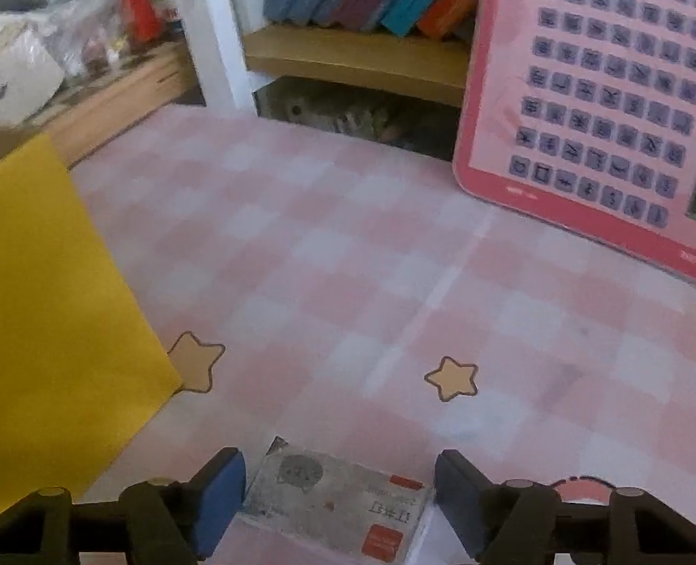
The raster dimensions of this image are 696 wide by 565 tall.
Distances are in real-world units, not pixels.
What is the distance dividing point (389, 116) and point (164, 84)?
20.3cm

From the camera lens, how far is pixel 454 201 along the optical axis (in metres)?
0.264

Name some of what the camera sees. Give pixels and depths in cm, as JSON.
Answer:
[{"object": "flat printed packet", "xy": [337, 513], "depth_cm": 15.0}, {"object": "pink keyboard toy", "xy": [692, 94], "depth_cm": 18.1}, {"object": "tablecloth", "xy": [354, 270], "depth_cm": 23.4}]

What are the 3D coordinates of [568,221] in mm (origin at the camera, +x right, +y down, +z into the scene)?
(110, -33, 235)

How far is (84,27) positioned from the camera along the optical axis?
1.299 ft

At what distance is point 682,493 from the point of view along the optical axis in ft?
0.456

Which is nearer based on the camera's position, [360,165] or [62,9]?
[360,165]

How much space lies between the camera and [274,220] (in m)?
0.269

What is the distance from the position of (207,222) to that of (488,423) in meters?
0.187

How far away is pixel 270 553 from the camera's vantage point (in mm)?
145

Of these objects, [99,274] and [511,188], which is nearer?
[99,274]

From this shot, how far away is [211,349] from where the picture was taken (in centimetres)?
21.0

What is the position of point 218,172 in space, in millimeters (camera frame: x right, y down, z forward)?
(-82, -72, 314)

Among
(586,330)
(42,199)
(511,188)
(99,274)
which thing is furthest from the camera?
(511,188)

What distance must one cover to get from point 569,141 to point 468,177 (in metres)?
0.059

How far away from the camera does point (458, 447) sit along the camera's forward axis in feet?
0.544

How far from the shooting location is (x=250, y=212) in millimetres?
278

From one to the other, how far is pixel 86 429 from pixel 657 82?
0.281m
